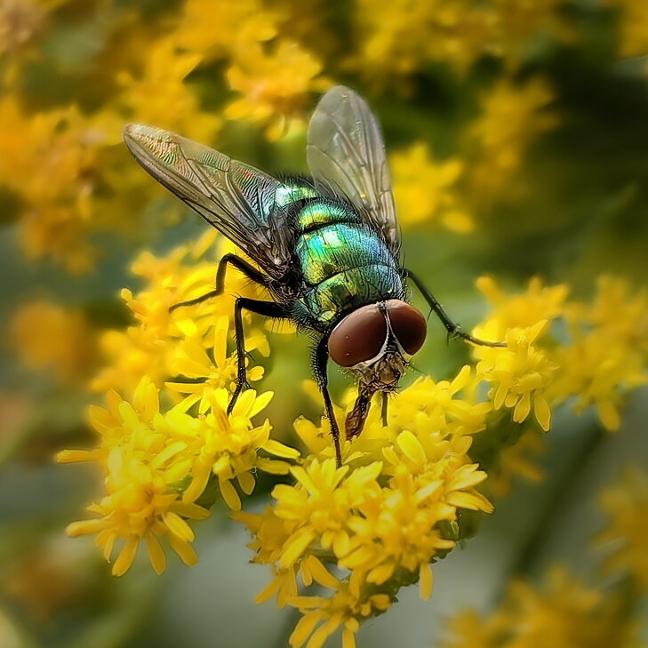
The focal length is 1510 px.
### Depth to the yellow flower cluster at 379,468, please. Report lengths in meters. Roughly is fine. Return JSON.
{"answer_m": 0.04}

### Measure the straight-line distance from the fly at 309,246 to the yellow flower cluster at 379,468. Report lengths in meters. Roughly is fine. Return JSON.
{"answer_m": 0.01}

